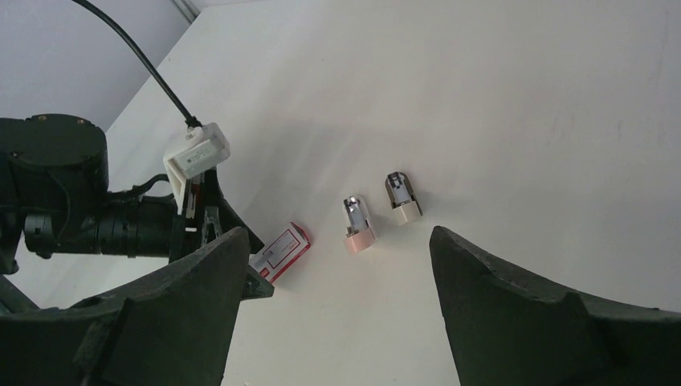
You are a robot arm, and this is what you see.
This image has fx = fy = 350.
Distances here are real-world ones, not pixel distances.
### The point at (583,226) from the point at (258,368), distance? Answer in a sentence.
A straight line from the point at (583,226) to the point at (258,368) would be 33.9 centimeters long.

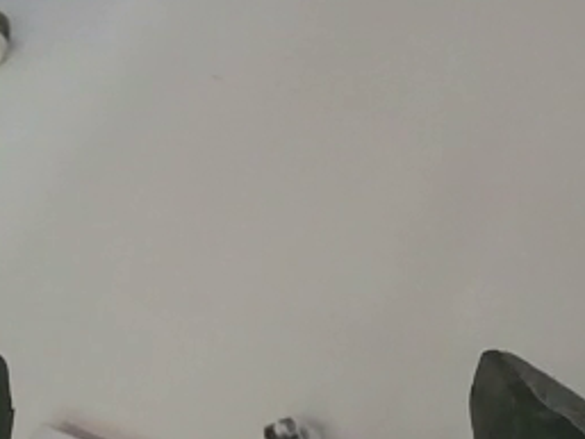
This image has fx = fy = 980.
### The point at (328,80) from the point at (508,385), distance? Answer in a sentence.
A straight line from the point at (328,80) to the point at (508,385) would be 47.3 centimeters long.

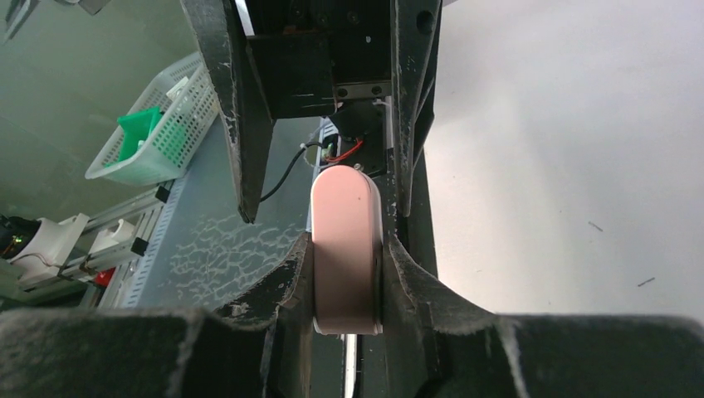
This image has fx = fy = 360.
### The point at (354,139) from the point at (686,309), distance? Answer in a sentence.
A straight line from the point at (354,139) to the point at (686,309) would be 38.5 centimeters long.

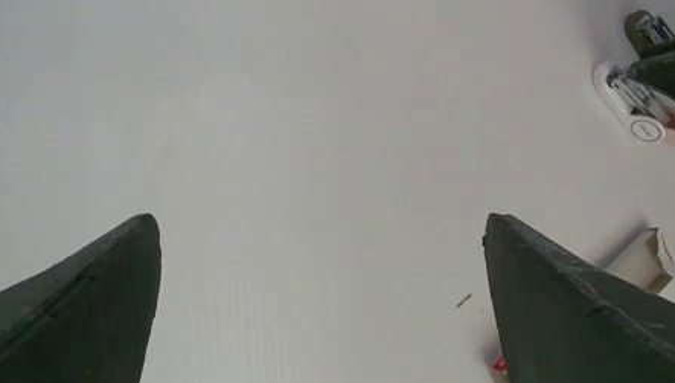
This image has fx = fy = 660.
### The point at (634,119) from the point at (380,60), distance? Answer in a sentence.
A straight line from the point at (634,119) to the point at (380,60) would be 20.3 centimeters long.

